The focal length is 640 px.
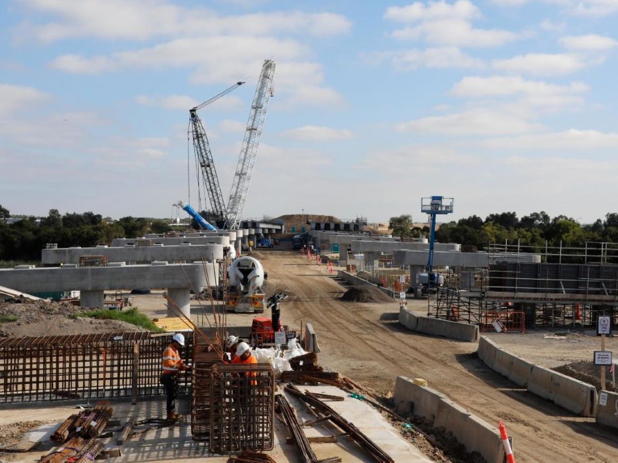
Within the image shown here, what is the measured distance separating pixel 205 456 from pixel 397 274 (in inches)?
2057

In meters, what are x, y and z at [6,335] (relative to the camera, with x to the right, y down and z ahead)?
(-9.37, 3.23, 19.98)

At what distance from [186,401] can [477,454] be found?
250 inches

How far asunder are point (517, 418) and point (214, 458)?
828cm

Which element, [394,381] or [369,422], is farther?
[394,381]

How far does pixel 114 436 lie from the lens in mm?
11799

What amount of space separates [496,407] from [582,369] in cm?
447

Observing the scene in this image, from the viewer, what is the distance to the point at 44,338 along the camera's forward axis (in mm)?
15185

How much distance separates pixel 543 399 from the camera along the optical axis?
17688mm

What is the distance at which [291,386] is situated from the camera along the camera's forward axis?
51.8 ft

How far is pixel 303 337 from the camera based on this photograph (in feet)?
95.2

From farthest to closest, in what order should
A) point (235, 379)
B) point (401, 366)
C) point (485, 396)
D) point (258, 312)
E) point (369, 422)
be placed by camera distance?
point (258, 312) > point (401, 366) > point (485, 396) > point (369, 422) > point (235, 379)

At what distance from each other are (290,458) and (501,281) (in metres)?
23.0

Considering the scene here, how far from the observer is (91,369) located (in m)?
14.3

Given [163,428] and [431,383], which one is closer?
[163,428]

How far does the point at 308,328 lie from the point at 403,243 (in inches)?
1412

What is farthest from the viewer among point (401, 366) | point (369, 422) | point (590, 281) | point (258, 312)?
point (258, 312)

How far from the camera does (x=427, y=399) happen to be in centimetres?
1470

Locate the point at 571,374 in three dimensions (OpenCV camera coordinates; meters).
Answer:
(7.87, 4.29, 19.10)

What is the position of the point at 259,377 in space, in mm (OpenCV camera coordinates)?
(-852, 2513, 10992)

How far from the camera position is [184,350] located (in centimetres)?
1535

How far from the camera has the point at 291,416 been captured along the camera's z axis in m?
12.3

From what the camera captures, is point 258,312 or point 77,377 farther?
point 258,312
